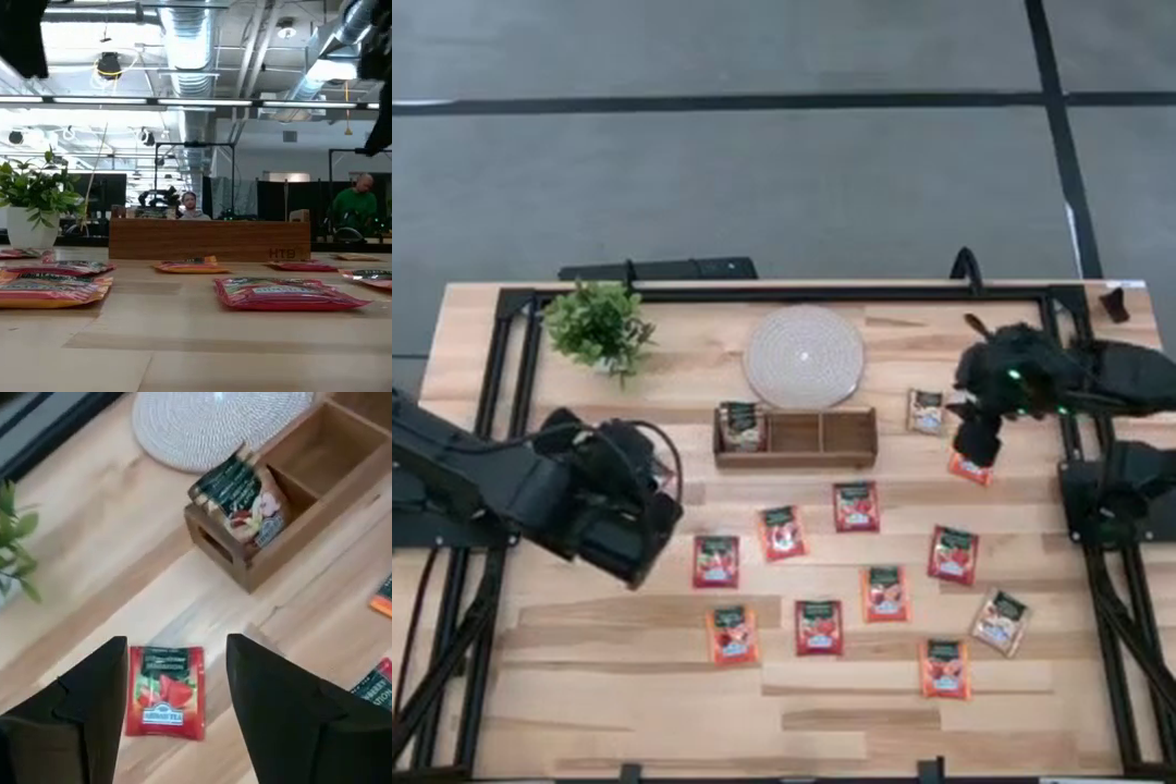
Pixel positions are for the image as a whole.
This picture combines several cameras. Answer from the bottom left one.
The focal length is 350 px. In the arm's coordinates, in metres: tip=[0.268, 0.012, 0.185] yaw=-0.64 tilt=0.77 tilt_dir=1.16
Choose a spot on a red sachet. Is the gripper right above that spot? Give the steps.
Red sachet: pixel (167, 691)
Going straight down, the gripper lands at: (212, 707)
Error right in the picture ≈ -0.037 m
Error up in the picture ≈ 0.013 m
Picture right, in the arm's axes = (cos(yaw), sin(yaw)) = (cos(-0.64), sin(-0.64)) = (0.802, -0.597)
Picture up, in the arm's axes = (-sin(yaw), cos(yaw)) = (0.597, 0.802)
Move = error right · picture right + error up · picture up = -0.037 · (0.802, -0.597) + 0.013 · (0.597, 0.802) = (-0.022, 0.033) m
Target = tip + move = (0.268, 0.012) + (-0.022, 0.033) = (0.246, 0.045) m
Length of the move = √((-0.022)² + 0.033²) = 0.040 m
Lined up (within 0.02 m)? 0.040 ≥ 0.02, so no
